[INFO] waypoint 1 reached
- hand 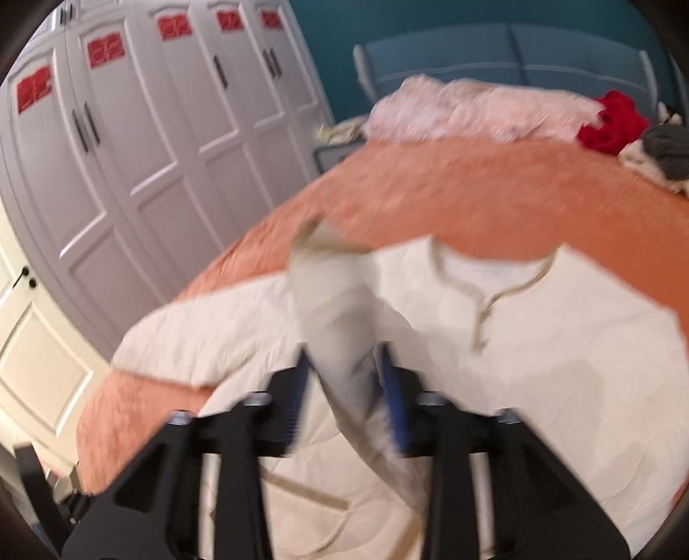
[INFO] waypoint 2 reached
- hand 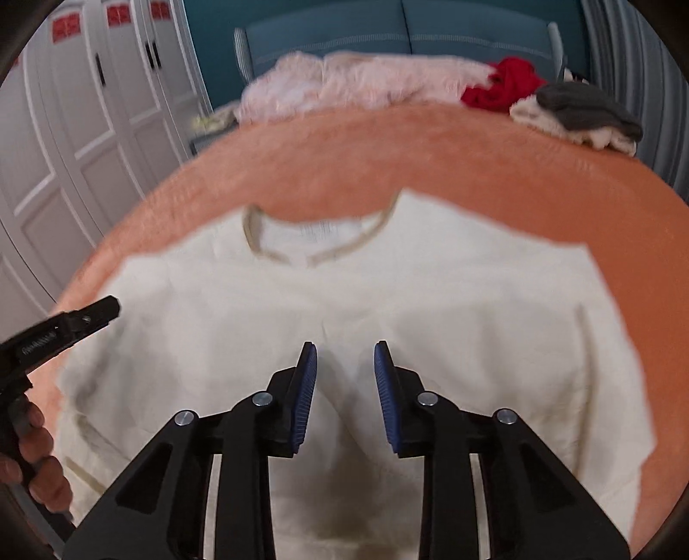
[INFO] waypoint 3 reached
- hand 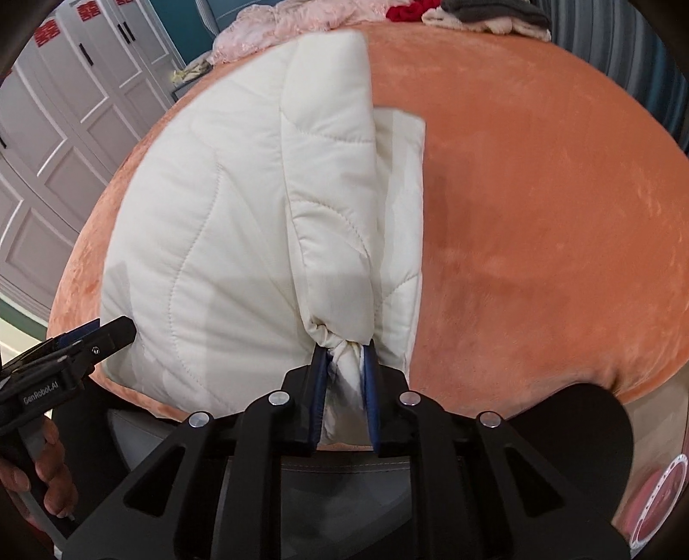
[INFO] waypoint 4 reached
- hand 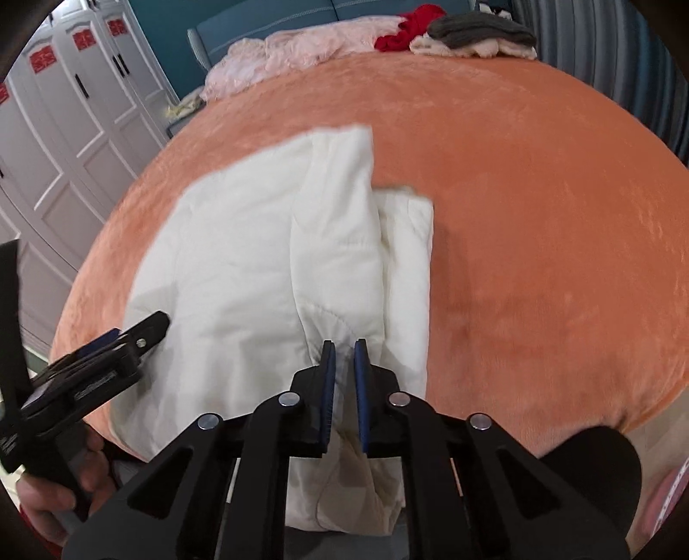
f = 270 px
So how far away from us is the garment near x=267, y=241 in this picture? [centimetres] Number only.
15.6
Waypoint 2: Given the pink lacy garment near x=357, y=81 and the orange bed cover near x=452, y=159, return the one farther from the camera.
pink lacy garment
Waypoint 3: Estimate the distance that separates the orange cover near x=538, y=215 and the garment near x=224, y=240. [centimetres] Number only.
23.2
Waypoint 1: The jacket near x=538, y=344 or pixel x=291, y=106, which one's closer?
jacket near x=538, y=344
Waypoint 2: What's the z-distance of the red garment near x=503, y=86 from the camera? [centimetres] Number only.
66.8
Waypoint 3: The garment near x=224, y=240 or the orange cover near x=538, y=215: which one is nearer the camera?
garment
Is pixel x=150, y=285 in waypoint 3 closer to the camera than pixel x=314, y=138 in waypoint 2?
Yes.
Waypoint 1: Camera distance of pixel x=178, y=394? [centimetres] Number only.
29.2
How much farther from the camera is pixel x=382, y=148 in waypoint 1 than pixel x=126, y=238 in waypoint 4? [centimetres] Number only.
58.5
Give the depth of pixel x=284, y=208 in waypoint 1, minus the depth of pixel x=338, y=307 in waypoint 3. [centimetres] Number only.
64.0
